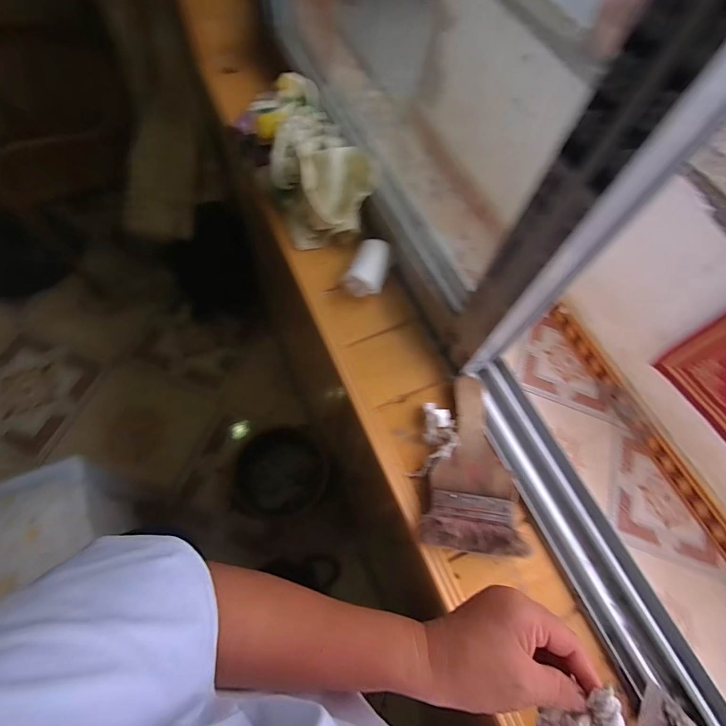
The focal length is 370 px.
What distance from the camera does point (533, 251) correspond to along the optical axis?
28.4 cm

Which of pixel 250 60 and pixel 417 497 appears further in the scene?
pixel 250 60

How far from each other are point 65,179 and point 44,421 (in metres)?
0.834

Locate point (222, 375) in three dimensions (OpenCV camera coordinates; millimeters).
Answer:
(-522, 48, 1390)

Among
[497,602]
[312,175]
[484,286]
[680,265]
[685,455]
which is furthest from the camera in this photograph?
[685,455]

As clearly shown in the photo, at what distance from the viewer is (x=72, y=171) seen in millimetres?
1275

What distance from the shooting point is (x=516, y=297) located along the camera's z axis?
317 millimetres

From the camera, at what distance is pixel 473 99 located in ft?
5.577

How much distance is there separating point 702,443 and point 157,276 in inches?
79.05

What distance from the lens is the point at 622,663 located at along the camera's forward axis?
35.8 cm

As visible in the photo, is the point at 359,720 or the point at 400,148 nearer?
the point at 359,720

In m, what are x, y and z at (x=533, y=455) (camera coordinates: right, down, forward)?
(0.206, 0.111, 0.449)

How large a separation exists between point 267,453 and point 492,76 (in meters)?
1.806

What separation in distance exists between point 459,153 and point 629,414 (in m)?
1.401

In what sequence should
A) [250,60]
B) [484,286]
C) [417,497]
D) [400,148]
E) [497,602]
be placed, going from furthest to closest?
[400,148] → [250,60] → [417,497] → [484,286] → [497,602]

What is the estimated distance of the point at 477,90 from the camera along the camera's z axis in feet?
5.499

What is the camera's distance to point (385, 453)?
437 millimetres

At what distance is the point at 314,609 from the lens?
0.900 feet

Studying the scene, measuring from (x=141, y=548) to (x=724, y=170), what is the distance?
4.888 feet

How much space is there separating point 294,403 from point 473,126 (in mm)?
1524

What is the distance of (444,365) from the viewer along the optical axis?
18.75 inches

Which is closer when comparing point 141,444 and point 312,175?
point 312,175

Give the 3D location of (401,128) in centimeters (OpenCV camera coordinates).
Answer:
(20.0, -120.7, 192.1)
